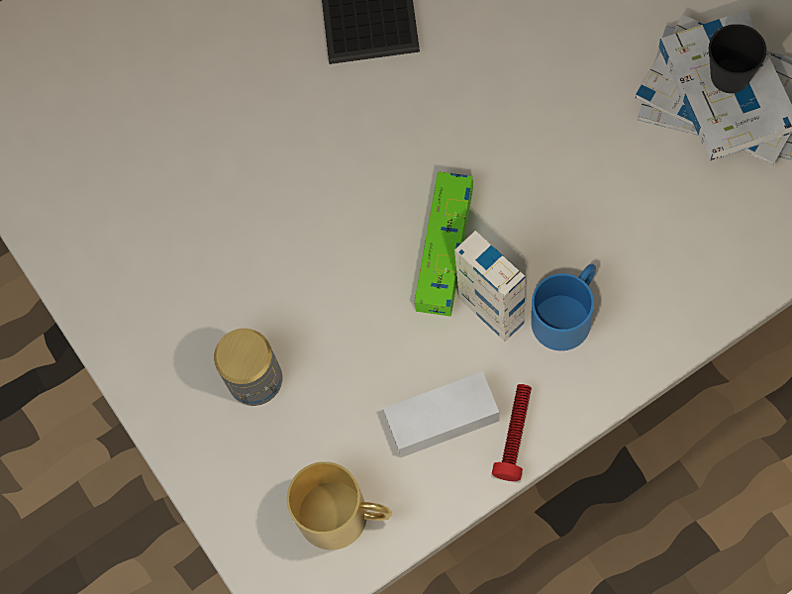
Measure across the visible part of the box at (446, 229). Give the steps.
Actual size ≈ 19.5 cm
Opposite edges: (432, 313), (456, 174)
Apparent size = √((456 - 432)² + (313 - 174)²) = 141 px
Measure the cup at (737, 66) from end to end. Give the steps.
Actual size ≈ 9.1 cm
Opposite edges: (737, 24), (737, 92)
Apparent size = 92 - 24 = 68 px
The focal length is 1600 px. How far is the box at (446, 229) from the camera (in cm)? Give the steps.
Depth = focal length × actual size / apparent size = 1600 × 19.5 / 141 = 221.3 cm
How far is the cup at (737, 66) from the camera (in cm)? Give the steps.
Depth = focal length × actual size / apparent size = 1600 × 9.1 / 68 = 214.1 cm
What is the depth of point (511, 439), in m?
2.045
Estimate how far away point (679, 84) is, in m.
2.182
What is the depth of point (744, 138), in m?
2.143
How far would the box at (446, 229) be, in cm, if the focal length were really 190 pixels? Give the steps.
Depth = focal length × actual size / apparent size = 190 × 19.5 / 141 = 26.3 cm
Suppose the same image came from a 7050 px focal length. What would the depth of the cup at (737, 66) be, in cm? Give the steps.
Depth = focal length × actual size / apparent size = 7050 × 9.1 / 68 = 943.5 cm
